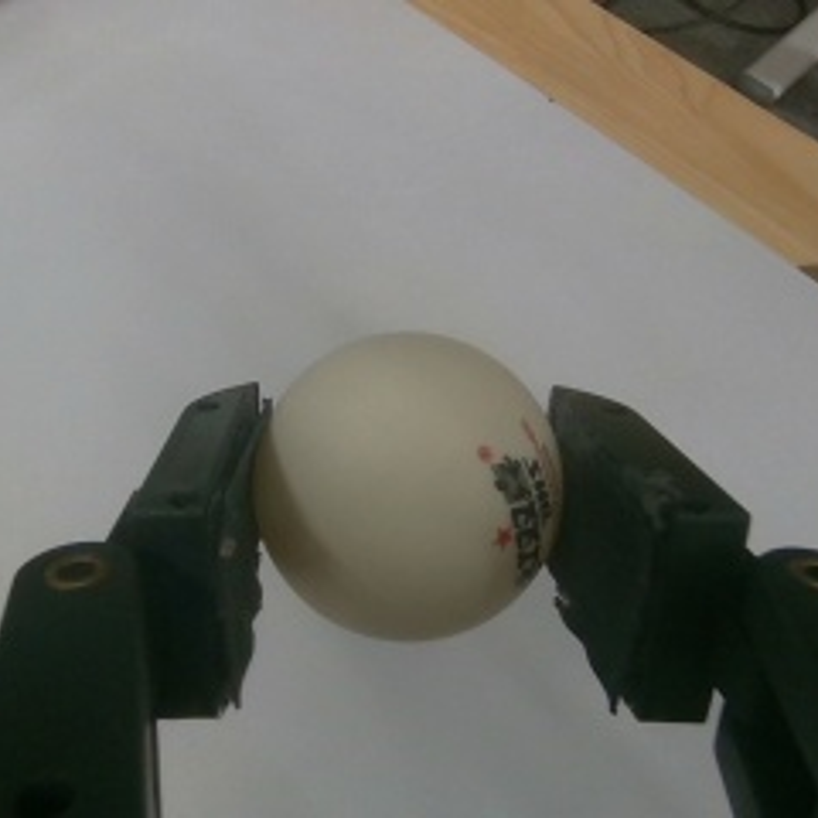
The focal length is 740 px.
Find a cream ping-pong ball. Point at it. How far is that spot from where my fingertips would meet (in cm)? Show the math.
Where the fingertips would meet: pixel (388, 451), depth ≈ 11.2 cm
Cream ping-pong ball: pixel (407, 465), depth ≈ 7.7 cm
Ahead = object depth − fingertip depth = 7.7 − 11.2 = -3.5 cm
Right of the fingertips ≈ -0.1 cm
Down from the fingertips ≈ -0.1 cm
Total distance = √(ahead² + right² + down²) = √((-3.5)² + (-0.1)² + (-0.1)²) = 3.5 cm
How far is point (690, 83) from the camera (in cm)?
37.6
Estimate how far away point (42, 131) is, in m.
0.313
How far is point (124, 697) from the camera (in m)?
0.054
